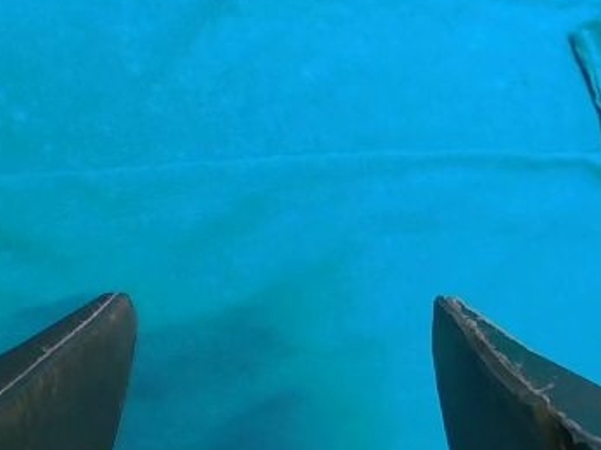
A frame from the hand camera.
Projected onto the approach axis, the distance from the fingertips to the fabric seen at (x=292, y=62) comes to 0.090 m.
